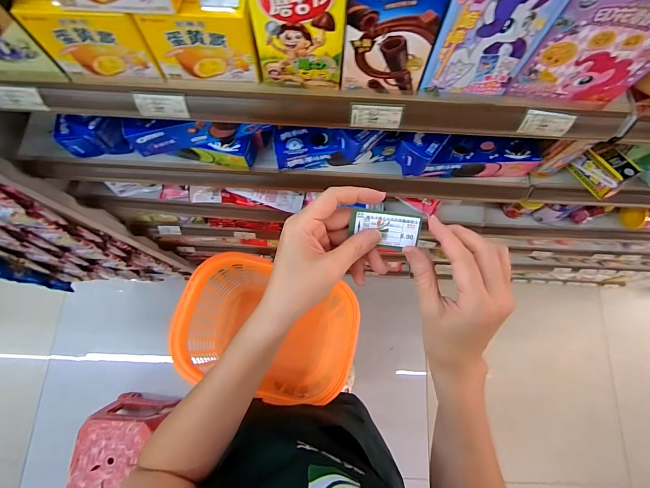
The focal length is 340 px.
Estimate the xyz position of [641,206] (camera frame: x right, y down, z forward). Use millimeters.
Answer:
(675, -80, 728)

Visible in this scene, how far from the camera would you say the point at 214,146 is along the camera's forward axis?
53.7 cm

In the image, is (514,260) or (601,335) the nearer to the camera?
(514,260)

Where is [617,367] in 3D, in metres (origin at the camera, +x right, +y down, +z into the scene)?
(1.256, 0.531, 1.465)

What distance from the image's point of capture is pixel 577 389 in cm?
151.1

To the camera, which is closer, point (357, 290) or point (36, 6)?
point (36, 6)

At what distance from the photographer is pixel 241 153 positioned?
0.54 m

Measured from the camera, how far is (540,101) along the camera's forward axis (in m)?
0.40

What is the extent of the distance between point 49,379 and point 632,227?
194.7 centimetres

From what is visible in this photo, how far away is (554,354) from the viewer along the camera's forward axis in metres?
1.55

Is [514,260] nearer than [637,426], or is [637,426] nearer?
[514,260]

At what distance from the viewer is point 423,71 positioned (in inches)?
14.35

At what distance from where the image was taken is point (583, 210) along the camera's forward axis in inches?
29.03

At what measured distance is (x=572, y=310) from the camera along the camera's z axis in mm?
1545

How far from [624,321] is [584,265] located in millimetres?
597

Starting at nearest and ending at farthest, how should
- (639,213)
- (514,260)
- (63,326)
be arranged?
(639,213) < (514,260) < (63,326)

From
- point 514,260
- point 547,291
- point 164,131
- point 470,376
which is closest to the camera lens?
point 470,376

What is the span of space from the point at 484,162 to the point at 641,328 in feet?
4.99

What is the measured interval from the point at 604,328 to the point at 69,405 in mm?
2307

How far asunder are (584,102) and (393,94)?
21.8cm

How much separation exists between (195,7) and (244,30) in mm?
47

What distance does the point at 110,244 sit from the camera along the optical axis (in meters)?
0.81

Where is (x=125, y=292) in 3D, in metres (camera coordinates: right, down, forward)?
(-0.988, 0.240, 1.691)
